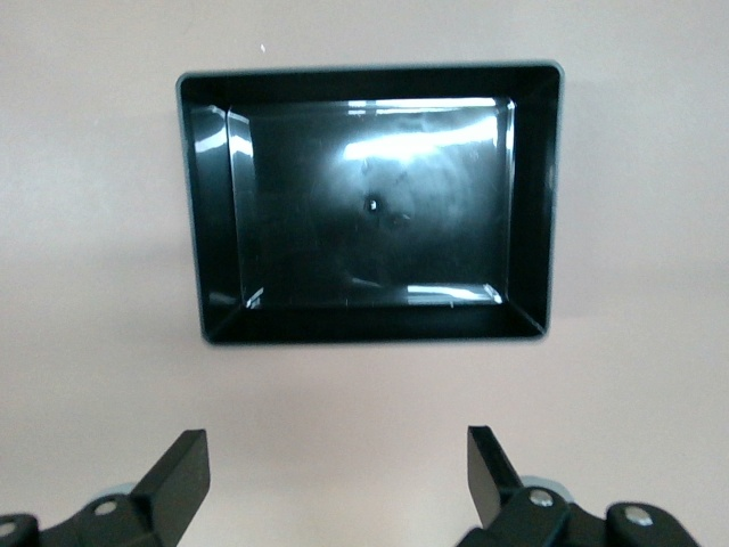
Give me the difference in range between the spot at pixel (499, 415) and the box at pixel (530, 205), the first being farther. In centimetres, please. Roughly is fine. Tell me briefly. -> 9cm farther.
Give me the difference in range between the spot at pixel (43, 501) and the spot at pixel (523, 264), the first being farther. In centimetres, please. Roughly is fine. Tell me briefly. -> 12cm farther.
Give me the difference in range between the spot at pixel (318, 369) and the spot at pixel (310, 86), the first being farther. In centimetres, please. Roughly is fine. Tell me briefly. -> 11cm farther.
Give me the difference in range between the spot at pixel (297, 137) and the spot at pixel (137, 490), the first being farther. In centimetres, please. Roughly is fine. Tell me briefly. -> 35cm farther.
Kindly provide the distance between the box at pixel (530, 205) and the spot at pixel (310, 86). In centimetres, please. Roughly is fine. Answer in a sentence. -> I'd say 24cm.
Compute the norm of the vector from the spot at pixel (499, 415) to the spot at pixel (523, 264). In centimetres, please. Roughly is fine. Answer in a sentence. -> It comes to 19cm.
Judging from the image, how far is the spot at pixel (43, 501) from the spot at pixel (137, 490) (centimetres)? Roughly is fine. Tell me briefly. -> Close to 63cm.
